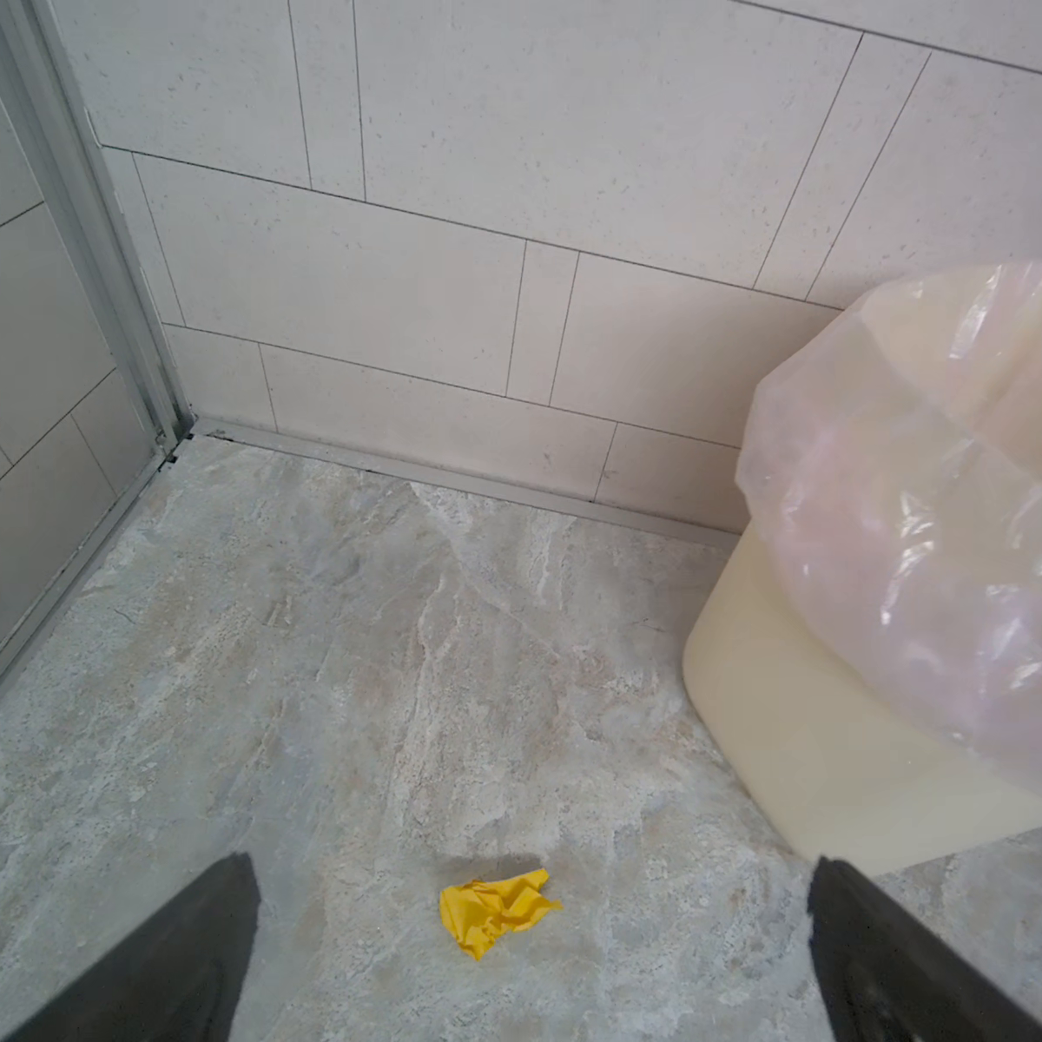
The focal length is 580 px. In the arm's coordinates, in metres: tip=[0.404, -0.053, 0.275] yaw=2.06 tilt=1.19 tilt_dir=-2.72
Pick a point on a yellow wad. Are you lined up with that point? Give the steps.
Yellow wad: pixel (497, 905)
Spot straight below the gripper: (443, 1033)
Gap right in the image ≈ 0.024 m
Gap up in the image ≈ 0.049 m
Image right, in the arm's axes = (cos(yaw), sin(yaw)) = (cos(2.06), sin(2.06)) = (-0.470, 0.883)
Image up, in the arm's axes = (-sin(yaw), cos(yaw)) = (-0.883, -0.470)
Move = gap right × image right + gap up × image up = 0.024 × (-0.470, 0.883) + 0.049 × (-0.883, -0.470) = (-0.055, -0.002) m
Goal = tip + move = (0.404, -0.053) + (-0.055, -0.002) = (0.349, -0.055) m
Distance to move = √((-0.055)² + (-0.002)²) = 0.055 m
Lined up (within 0.02 m)? 0.055 ≥ 0.02, so no
